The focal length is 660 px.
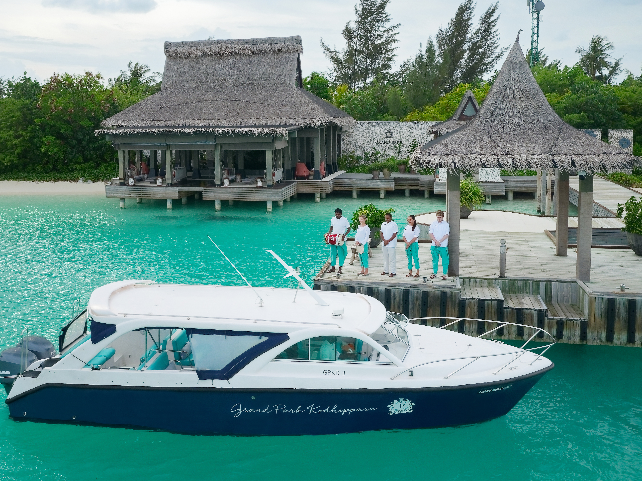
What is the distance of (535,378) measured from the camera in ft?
29.4

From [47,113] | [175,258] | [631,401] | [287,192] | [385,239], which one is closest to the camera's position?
[631,401]

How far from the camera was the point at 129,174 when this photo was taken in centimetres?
3275

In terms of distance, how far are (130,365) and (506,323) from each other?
587cm

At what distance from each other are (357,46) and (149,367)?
5858 centimetres

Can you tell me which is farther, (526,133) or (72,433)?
(526,133)

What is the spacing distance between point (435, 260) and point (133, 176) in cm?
2196

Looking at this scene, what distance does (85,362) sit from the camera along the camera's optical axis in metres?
8.61

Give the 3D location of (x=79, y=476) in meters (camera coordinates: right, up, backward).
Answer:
(-3.06, -2.99, -8.26)

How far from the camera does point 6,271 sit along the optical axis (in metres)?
18.3

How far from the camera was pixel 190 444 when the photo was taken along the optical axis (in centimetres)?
889

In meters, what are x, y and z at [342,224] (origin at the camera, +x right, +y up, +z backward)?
(0.45, 0.33, -13.73)

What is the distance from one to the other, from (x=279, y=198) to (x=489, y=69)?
40160 mm

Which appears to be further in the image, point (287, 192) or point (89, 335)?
point (287, 192)

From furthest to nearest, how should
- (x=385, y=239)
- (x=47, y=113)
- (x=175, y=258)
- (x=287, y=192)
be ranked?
(x=47, y=113), (x=287, y=192), (x=175, y=258), (x=385, y=239)

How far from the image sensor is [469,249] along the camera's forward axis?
1602cm

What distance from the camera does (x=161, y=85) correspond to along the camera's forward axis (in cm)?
3458

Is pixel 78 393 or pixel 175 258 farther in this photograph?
pixel 175 258

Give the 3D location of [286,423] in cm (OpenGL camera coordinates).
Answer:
(-46, -240, -861)

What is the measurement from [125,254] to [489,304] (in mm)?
12113

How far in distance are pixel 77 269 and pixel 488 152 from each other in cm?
1173

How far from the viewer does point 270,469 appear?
27.8ft

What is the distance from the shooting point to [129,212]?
29765mm
